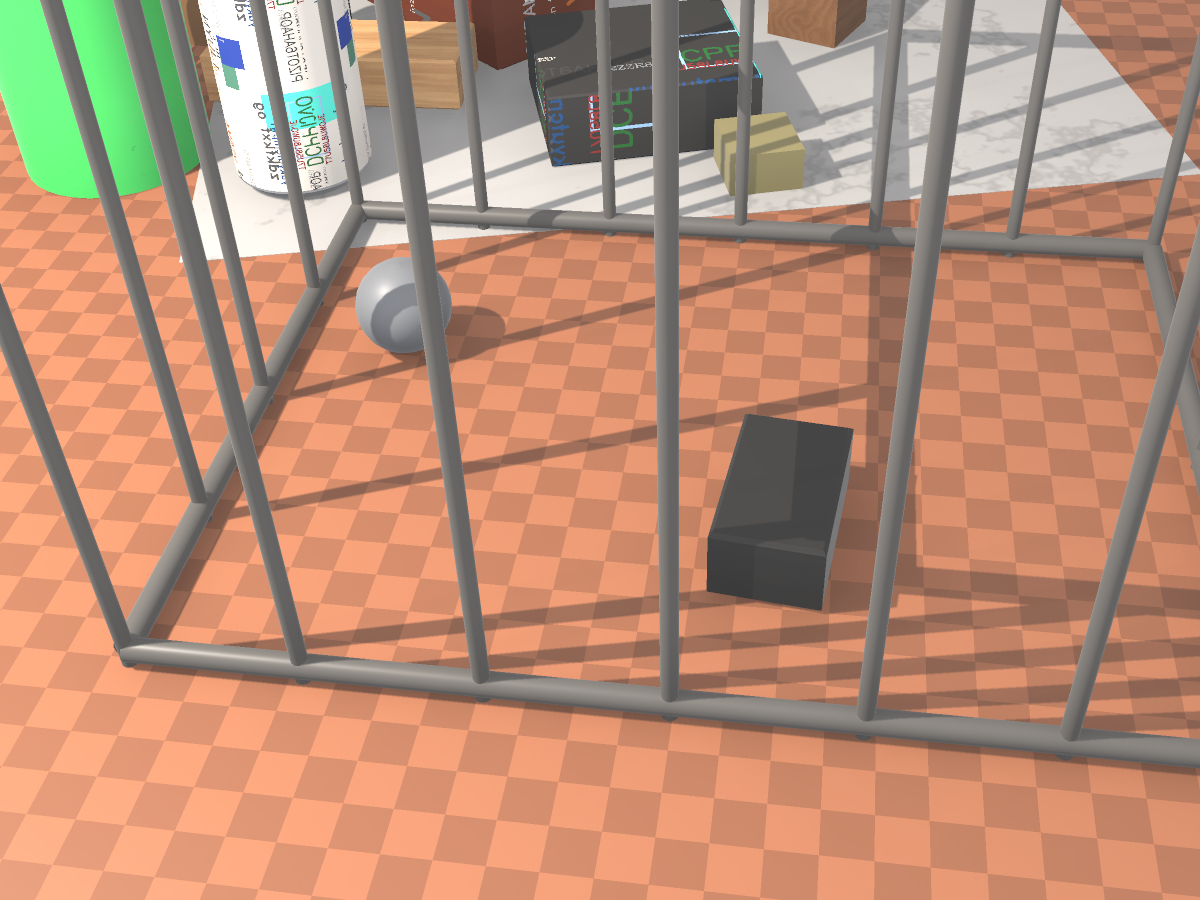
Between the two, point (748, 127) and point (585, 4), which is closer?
point (748, 127)

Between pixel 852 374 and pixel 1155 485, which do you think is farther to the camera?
pixel 852 374

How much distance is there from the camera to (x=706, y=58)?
56.4 cm

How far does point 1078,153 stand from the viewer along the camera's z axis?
1.826 feet

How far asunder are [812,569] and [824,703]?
3.8 cm

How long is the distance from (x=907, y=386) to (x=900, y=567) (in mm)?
125

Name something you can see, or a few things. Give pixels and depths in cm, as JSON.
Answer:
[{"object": "ball", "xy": [395, 306], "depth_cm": 45.2}, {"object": "box", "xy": [576, 79], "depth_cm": 55.4}]

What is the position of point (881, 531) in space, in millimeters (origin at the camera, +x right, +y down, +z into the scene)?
(60, 17, 304)

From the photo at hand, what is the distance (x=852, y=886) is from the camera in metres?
0.318

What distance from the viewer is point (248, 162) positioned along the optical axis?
0.544 m

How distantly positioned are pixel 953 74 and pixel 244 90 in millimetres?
349

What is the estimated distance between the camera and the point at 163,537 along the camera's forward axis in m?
0.411

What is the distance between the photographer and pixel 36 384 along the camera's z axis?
1.036 feet

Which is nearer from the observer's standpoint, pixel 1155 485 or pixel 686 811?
pixel 686 811

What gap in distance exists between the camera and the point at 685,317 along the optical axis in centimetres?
48.4

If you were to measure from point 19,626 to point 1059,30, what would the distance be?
0.499 meters

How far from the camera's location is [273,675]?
0.365 m

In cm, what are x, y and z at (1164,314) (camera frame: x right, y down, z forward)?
(18.2, -4.4, 46.3)
